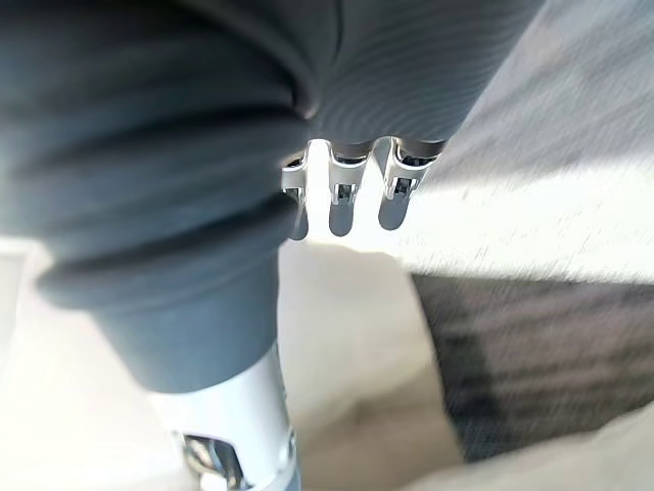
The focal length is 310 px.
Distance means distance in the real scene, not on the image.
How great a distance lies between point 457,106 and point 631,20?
0.412 metres

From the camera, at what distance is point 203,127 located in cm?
4.8

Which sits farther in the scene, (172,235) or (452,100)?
(452,100)

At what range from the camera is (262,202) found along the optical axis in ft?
0.209

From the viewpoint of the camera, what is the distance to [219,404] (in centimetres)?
7.6

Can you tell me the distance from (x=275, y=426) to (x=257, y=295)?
4.3 cm

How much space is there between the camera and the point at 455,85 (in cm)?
7.5

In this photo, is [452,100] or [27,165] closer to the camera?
[27,165]

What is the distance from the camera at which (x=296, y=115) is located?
61 mm

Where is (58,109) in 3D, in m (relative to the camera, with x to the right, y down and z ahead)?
(-0.034, -0.019, 0.040)

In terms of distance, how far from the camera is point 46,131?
1.62 inches

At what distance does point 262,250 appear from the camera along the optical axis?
0.066 meters

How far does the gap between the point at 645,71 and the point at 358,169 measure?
365mm

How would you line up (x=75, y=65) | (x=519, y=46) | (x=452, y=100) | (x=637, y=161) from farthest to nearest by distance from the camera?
1. (x=519, y=46)
2. (x=637, y=161)
3. (x=452, y=100)
4. (x=75, y=65)

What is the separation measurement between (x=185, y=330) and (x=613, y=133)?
0.423 metres

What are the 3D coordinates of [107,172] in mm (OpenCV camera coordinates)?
(-31, -12, 45)

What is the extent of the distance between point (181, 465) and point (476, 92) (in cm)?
24.1

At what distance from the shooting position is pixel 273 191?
0.065 m

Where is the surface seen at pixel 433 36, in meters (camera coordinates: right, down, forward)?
(0.023, -0.045, 0.062)

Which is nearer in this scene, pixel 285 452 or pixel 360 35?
pixel 360 35

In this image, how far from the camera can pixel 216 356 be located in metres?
0.070

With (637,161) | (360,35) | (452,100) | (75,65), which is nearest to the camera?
(75,65)
